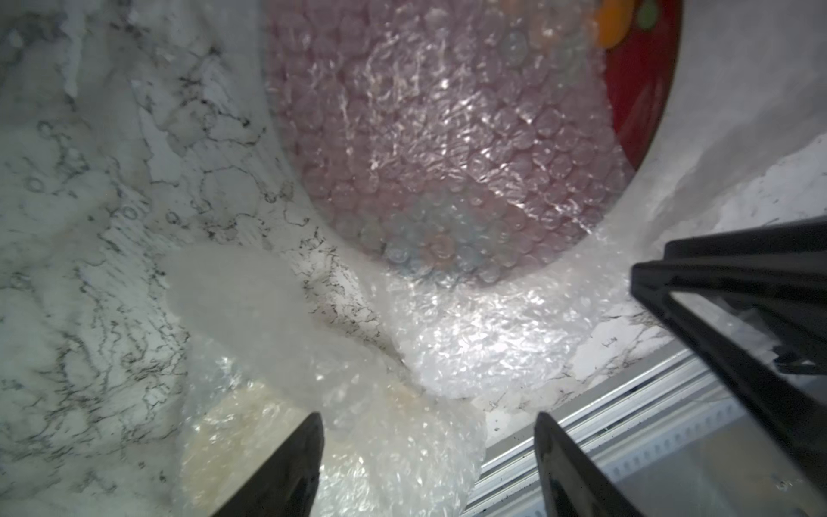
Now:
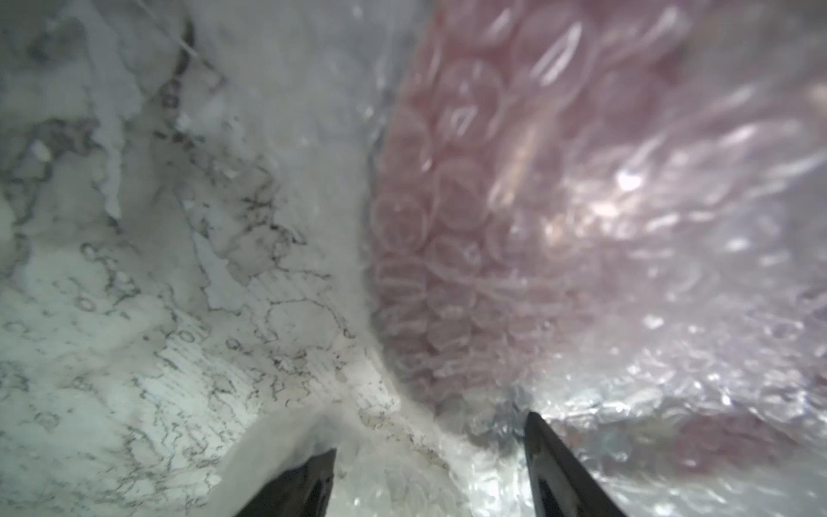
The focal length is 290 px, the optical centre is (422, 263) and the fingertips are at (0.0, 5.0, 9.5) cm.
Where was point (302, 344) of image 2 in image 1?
[232, 212]
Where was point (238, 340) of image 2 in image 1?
[176, 213]
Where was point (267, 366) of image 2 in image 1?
[203, 239]
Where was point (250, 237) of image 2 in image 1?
[185, 111]
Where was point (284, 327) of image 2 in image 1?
[216, 195]
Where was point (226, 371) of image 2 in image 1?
[166, 249]
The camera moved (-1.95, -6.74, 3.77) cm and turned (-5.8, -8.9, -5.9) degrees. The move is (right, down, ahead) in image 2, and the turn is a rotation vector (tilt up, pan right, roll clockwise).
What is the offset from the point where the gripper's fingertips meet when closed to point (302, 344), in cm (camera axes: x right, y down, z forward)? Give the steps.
In image 1: (232, 212)
Lens distortion: small
With the camera's turn undone = (232, 212) rotated by (5.8, 8.9, 5.9) degrees = (294, 170)
Parallax in y = 170 - 344 = -174 px
Pixels from centre = 170 - 263 = -93 px
Depth = (focal length * move down - pixels from centre * move ahead) / parallax = (290 * (-6.74) - (-93) * 3.77) / (-174) = (-1954.6 - (-350.61)) / (-174) = -1603.99 / (-174) = 9.2 cm
Right of the camera ≈ -3.8 cm
Down from the camera ≈ 2.4 cm
Offset = (right, down, depth) - fingertips = (-3.8, 2.4, 9.2) - (0.0, 5.0, 9.5) = (-3.8, -2.6, -0.3) cm
Between the fingers? no
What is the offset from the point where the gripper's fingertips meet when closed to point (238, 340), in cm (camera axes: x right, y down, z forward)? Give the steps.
In image 1: (176, 213)
Lens distortion: small
With the camera's turn undone = (176, 213) rotated by (5.8, 8.9, 5.9) degrees = (247, 168)
Parallax in y = 168 - 340 = -172 px
Pixels from centre = 168 - 263 = -95 px
Depth = (focal length * move down - pixels from centre * move ahead) / parallax = (290 * (-6.74) - (-95) * 3.77) / (-172) = (-1954.6 - (-358.15)) / (-172) = -1596.45 / (-172) = 9.3 cm
Right of the camera ≈ -5.9 cm
Down from the camera ≈ 2.3 cm
Offset = (right, down, depth) - fingertips = (-5.9, 2.3, 9.3) - (0.0, 5.0, 9.5) = (-5.9, -2.7, -0.2) cm
Between the fingers? no
